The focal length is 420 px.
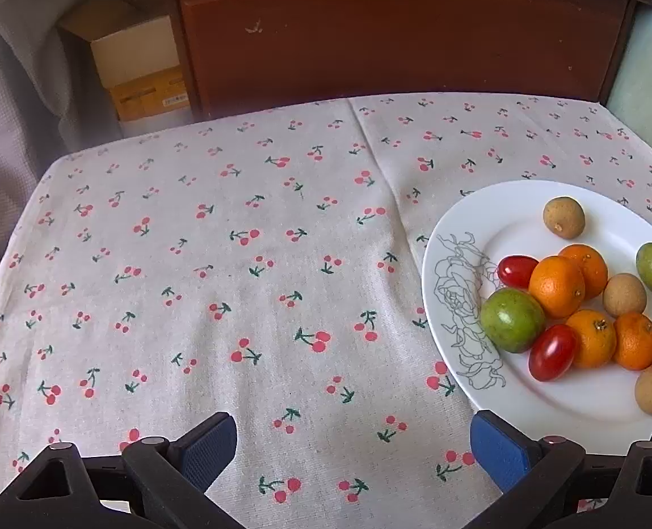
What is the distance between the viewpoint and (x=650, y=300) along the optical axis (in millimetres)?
210

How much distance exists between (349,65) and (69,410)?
0.349m

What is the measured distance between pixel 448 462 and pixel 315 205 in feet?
0.583

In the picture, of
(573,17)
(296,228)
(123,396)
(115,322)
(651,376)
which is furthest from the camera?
(573,17)

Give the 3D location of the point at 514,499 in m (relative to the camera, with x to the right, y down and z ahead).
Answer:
(0.035, 0.043, 0.064)

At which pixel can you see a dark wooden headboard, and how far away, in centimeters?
(400, 31), 33.6 centimeters

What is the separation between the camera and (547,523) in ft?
0.204

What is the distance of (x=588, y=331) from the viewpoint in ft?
0.571

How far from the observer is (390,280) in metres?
0.231

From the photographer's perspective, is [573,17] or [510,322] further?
[573,17]

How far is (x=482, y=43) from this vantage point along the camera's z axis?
345 millimetres

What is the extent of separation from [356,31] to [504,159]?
0.558 ft

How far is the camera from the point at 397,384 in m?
0.195

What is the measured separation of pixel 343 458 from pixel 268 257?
124mm

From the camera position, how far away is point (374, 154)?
0.309 meters

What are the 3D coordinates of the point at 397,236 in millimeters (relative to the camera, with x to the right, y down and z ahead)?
(42, -17, 250)

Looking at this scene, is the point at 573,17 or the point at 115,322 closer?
the point at 115,322

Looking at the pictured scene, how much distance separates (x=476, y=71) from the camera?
1.208 ft

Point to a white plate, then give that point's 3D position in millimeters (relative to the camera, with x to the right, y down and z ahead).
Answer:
(604, 405), at (140, 68, 171)
